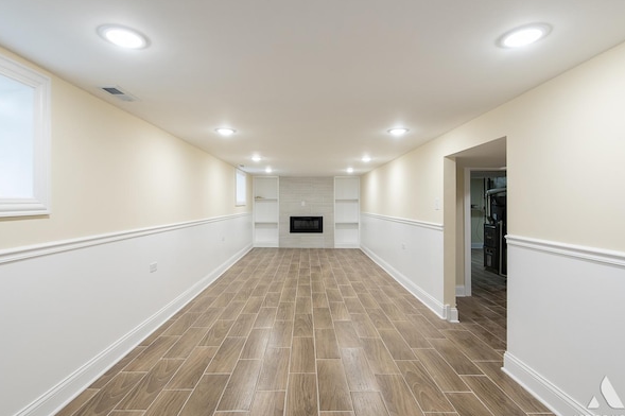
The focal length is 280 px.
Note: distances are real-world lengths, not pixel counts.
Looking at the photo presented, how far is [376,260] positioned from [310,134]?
420 cm

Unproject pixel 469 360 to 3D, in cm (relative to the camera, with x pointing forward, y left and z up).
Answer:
(247, -136, -132)

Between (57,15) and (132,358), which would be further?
(132,358)

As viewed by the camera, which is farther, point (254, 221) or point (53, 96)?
point (254, 221)

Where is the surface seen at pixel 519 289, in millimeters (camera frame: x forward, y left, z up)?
(2202, -1606, -628)

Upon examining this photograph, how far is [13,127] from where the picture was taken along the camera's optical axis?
1.58 meters

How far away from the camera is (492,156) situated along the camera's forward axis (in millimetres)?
3466

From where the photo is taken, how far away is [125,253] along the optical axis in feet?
8.34

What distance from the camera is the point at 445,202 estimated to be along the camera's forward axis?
3354 millimetres

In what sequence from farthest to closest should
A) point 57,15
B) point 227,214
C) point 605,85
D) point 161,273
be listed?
point 227,214, point 161,273, point 605,85, point 57,15

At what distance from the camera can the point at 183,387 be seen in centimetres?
206

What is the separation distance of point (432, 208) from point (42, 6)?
379cm

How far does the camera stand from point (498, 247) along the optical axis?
5313 mm

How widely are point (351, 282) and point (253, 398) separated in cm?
316

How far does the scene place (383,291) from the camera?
4.44 metres

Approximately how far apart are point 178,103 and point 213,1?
4.57 feet

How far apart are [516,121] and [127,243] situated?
138 inches

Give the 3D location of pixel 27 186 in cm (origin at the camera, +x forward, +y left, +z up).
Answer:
(167, 173, 13)

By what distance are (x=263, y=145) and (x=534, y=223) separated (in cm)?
323

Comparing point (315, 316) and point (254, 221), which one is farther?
point (254, 221)

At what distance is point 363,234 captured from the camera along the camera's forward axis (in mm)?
8224

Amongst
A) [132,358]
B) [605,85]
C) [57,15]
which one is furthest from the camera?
[132,358]

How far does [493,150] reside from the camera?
118 inches
